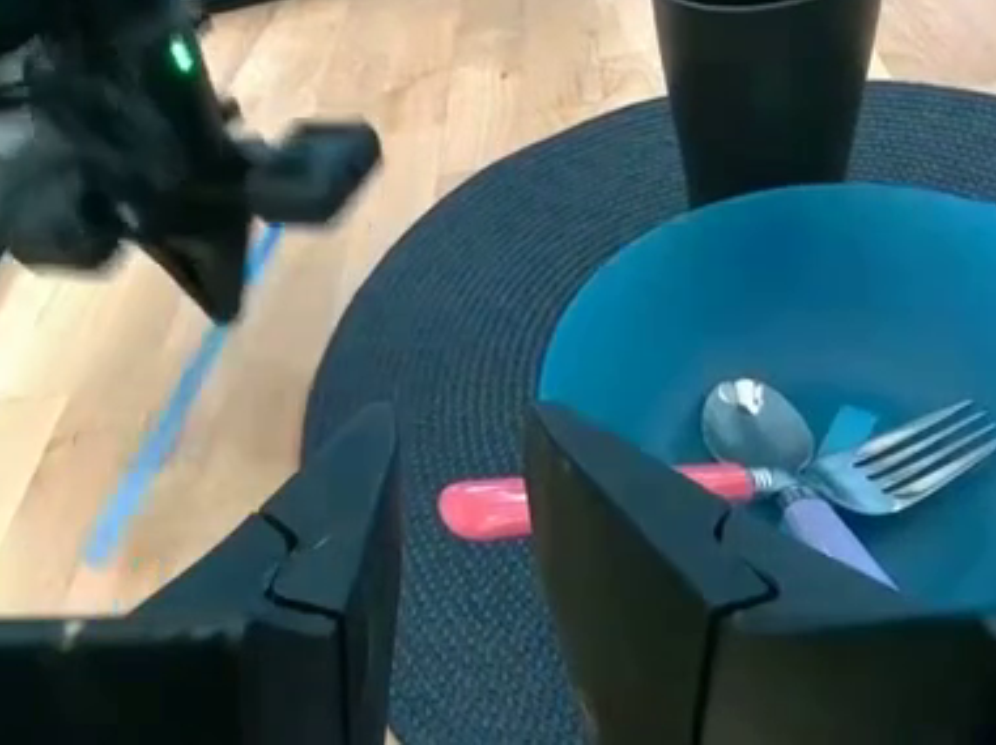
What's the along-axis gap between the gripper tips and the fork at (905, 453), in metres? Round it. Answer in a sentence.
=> Ignoring sideways offset, the fork at (905, 453) is ahead of the fingertips along the approach axis by 0.14 m.
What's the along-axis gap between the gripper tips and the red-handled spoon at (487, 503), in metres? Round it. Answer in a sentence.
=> Ignoring sideways offset, the red-handled spoon at (487, 503) is ahead of the fingertips along the approach axis by 0.09 m.
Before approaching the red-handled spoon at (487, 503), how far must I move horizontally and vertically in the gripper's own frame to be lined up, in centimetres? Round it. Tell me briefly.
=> It's 2 cm right and 7 cm down.
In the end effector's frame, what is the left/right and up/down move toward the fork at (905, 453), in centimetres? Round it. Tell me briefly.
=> You'd move 16 cm right and 9 cm down.
